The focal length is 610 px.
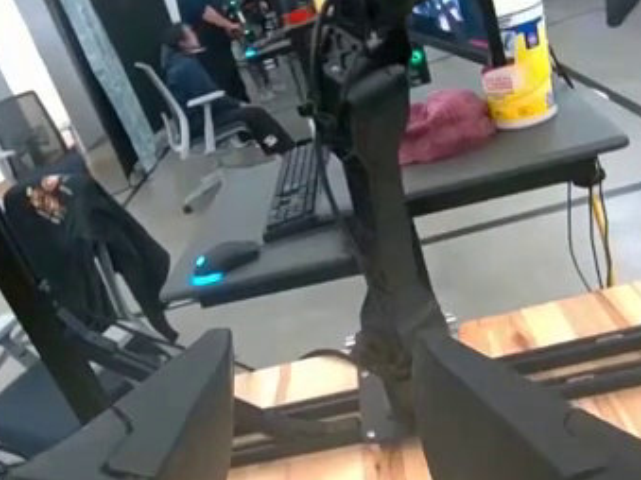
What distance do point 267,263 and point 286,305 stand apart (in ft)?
5.41

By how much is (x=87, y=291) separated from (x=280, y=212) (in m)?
0.76

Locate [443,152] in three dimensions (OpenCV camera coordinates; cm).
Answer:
(19.6, -14.2, 101.3)

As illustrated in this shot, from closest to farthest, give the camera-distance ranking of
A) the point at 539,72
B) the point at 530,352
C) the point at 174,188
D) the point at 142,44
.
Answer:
the point at 530,352 < the point at 539,72 < the point at 174,188 < the point at 142,44

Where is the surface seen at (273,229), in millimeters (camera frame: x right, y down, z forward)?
(-89, -19, 1127)

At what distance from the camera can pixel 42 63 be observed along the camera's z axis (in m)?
5.03

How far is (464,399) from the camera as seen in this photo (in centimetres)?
8.6

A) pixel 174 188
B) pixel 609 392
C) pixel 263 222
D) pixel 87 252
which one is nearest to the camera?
pixel 609 392

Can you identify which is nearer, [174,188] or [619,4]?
[619,4]

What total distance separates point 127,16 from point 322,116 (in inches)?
195.24

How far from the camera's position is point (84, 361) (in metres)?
0.66

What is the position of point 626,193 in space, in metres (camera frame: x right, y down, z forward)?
(1.321, -0.199, 2.768)

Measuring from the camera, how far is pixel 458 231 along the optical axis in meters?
2.91

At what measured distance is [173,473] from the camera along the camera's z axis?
2.41 inches

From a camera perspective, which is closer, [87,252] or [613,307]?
[613,307]

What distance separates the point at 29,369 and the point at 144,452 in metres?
2.20

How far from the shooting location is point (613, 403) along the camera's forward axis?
0.66 meters

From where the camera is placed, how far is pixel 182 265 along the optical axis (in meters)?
1.15

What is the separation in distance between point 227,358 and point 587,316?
0.78m

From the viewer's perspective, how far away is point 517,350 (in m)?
0.77

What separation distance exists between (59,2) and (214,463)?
5.44 m

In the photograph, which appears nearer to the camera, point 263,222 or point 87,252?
point 263,222

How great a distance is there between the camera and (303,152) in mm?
1470
